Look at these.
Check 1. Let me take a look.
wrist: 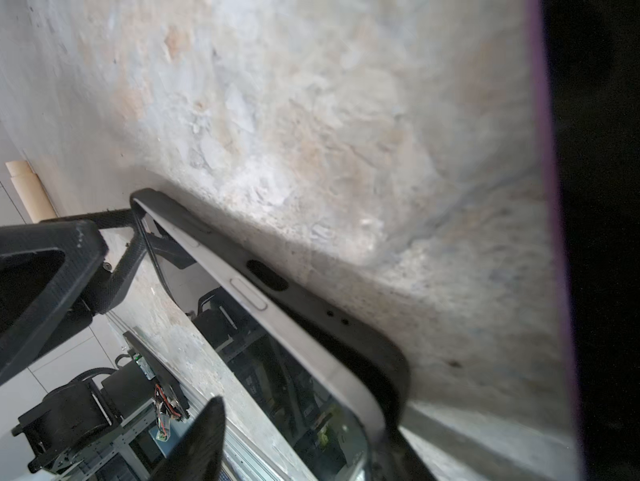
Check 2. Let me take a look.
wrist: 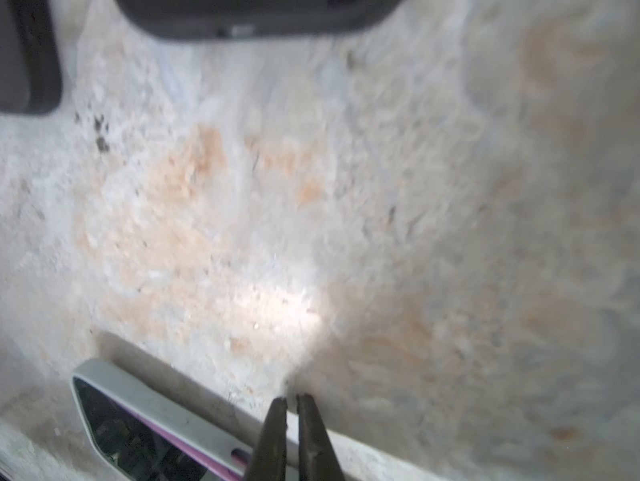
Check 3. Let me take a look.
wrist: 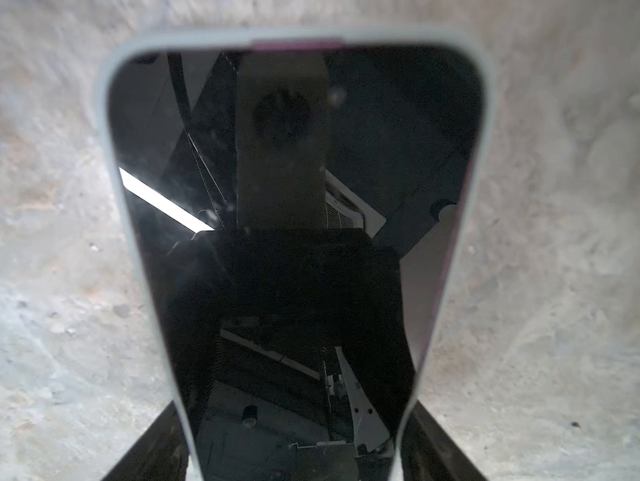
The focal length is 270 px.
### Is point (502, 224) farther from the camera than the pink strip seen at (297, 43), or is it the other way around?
point (502, 224)

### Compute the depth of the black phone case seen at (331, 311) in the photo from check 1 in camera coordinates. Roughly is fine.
around 86 mm

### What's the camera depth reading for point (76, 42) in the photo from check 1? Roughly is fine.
around 124 mm

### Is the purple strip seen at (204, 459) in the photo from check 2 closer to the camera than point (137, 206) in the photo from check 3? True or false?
false

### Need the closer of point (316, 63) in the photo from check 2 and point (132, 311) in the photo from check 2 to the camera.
point (316, 63) in the photo from check 2

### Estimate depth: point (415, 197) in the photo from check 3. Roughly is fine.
around 73 mm

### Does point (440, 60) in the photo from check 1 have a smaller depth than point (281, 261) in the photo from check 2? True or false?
true

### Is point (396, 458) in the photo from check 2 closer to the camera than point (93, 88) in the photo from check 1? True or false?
true

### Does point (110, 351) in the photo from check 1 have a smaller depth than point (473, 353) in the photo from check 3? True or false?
false

